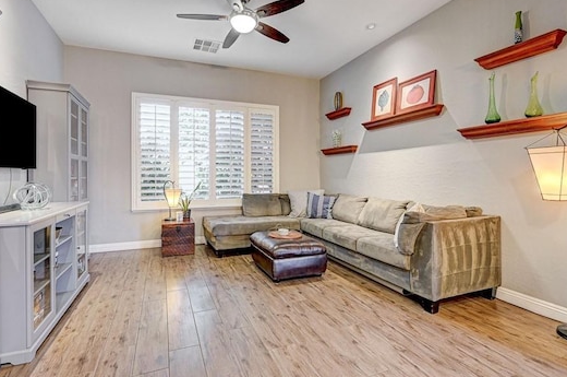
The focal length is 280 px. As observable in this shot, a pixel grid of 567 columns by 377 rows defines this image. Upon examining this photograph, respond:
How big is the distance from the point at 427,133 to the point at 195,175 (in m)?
3.66

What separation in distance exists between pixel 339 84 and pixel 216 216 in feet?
11.1

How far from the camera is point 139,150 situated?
452 centimetres

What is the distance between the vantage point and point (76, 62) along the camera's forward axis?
4.11m

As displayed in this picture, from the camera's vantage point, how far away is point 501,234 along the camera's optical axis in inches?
121

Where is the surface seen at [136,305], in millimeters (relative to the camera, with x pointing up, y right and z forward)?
(-1130, -1440, 2719)

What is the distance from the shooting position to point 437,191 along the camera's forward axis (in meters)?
3.62

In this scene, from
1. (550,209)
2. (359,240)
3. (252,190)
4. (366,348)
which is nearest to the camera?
(366,348)

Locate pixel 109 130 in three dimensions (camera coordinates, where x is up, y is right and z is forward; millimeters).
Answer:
(948, -2852, 4353)

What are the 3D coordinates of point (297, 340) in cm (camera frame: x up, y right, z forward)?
(-115, 9, 224)

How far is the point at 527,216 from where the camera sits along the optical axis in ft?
9.37

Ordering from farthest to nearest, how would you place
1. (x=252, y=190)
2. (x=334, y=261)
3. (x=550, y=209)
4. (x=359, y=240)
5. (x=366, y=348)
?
(x=252, y=190) > (x=334, y=261) > (x=359, y=240) > (x=550, y=209) > (x=366, y=348)

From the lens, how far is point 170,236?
427 centimetres

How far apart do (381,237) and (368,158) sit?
5.47 feet

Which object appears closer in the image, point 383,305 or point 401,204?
point 383,305

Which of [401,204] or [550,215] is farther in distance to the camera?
[401,204]

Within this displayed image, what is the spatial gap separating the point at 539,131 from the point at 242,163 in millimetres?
4058

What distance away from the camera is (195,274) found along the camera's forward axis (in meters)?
3.57

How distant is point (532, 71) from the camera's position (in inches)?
108

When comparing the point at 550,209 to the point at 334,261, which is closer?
the point at 550,209

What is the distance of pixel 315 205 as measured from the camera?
5121mm

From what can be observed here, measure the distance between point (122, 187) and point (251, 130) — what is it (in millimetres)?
2483

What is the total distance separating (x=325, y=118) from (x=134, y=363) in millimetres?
5113
